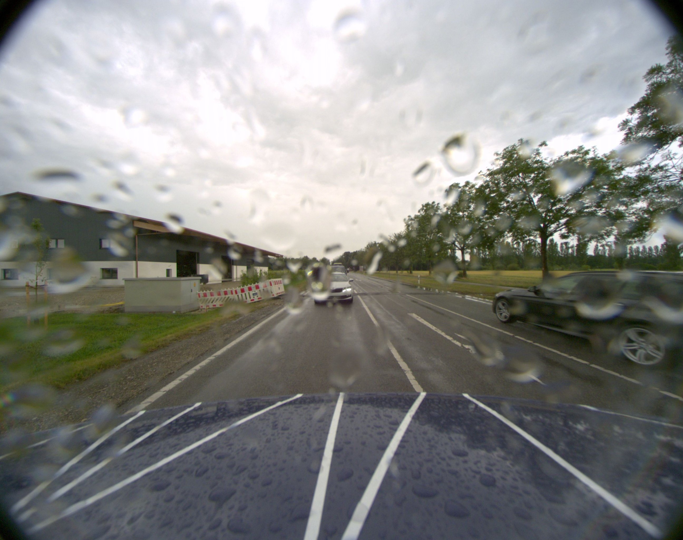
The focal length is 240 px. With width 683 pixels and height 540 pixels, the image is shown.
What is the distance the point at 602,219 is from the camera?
54.6 feet

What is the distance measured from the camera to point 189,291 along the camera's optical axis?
1446 centimetres

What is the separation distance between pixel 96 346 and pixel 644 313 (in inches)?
495

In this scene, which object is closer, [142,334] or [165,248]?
[142,334]

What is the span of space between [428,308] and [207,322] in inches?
332

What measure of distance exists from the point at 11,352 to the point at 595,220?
29668 mm

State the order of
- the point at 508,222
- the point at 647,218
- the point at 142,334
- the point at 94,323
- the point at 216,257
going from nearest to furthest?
the point at 142,334 < the point at 94,323 < the point at 647,218 < the point at 508,222 < the point at 216,257

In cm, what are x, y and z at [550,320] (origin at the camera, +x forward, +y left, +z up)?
(516, -447, -103)

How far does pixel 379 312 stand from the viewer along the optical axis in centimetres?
911

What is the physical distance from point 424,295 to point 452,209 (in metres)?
18.8

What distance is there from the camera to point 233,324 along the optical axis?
26.3 feet

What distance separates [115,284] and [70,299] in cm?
1143

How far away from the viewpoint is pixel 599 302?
4.20 meters

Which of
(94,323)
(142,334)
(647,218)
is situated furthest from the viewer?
(647,218)

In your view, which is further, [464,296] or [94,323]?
[464,296]

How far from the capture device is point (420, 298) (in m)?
13.0

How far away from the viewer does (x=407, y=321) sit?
739 cm

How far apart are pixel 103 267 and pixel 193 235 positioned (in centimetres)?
1036

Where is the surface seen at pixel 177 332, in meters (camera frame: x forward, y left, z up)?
(7.96, 5.47, -1.96)

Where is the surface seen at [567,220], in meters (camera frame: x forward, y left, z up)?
(16.49, -15.42, 3.62)

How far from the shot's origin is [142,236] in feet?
95.0

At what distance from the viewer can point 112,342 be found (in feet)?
25.2
